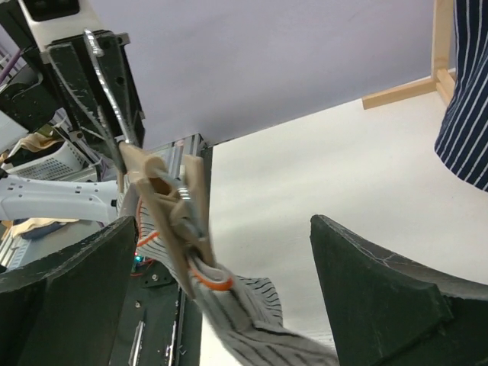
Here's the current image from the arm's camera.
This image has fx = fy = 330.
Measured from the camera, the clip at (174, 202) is 12 cm away.
